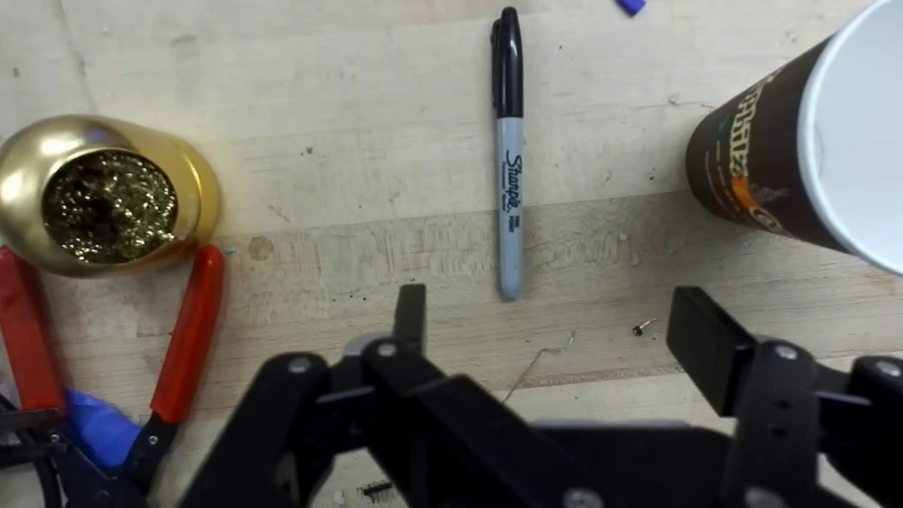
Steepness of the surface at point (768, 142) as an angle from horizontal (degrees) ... 82
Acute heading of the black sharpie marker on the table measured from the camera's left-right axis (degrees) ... 89
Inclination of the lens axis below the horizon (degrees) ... 85
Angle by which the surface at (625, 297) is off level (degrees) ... 0
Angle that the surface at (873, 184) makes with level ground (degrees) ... 3
